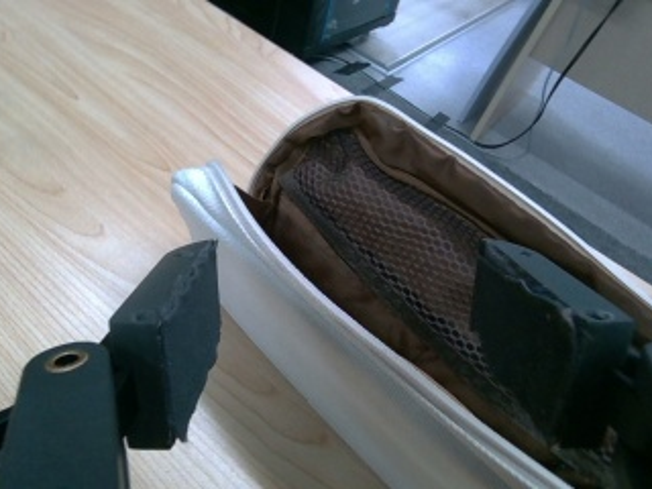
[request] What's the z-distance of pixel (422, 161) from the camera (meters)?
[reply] 0.183 meters
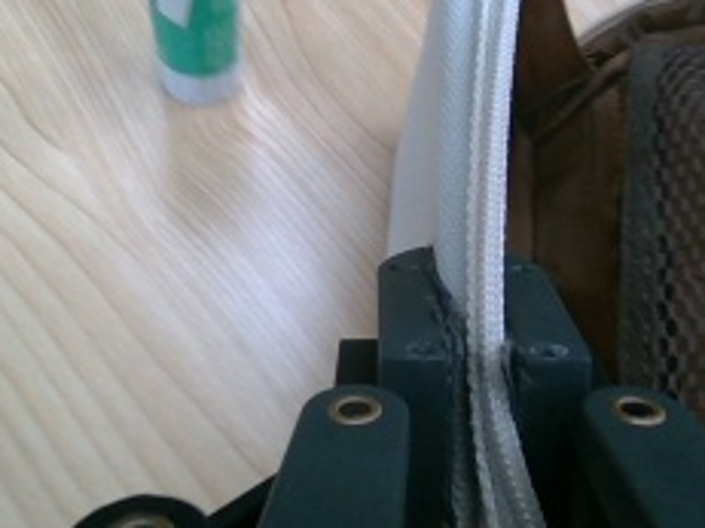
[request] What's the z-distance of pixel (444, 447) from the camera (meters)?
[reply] 0.079 meters
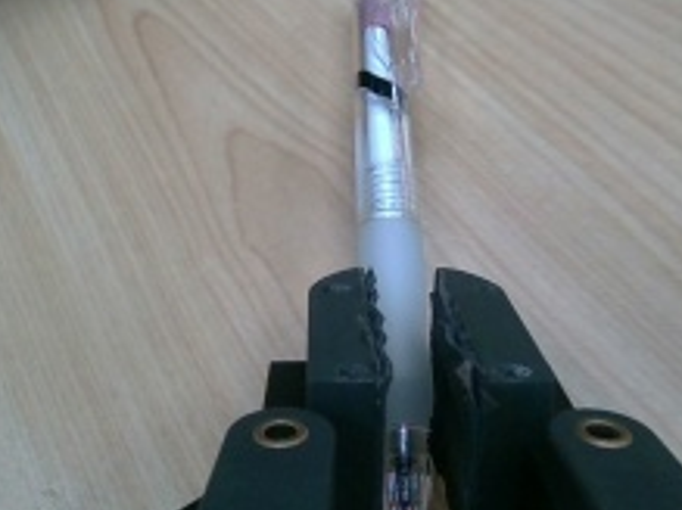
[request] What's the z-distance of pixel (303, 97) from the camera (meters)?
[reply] 0.164 meters
